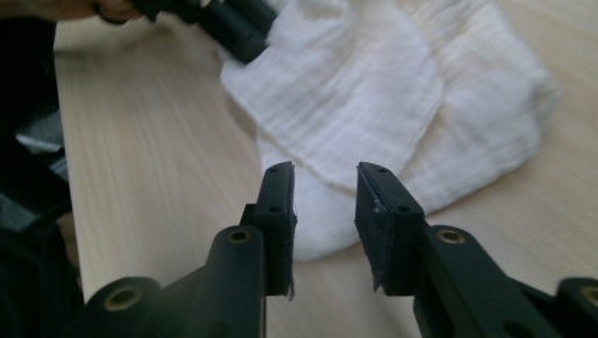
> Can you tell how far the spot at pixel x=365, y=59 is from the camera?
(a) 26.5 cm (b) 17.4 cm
(b) 17.4 cm
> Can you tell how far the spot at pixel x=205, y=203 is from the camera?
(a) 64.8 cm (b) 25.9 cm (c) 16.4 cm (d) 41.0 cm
(c) 16.4 cm
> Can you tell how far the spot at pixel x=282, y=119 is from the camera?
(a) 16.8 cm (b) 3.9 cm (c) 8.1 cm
(a) 16.8 cm
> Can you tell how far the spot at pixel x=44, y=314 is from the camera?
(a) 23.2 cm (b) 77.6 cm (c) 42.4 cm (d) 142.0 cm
(a) 23.2 cm
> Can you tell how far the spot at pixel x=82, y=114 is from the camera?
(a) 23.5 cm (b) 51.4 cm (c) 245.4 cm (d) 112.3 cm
(a) 23.5 cm
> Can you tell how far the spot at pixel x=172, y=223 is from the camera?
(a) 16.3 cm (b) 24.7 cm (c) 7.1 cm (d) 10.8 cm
(a) 16.3 cm
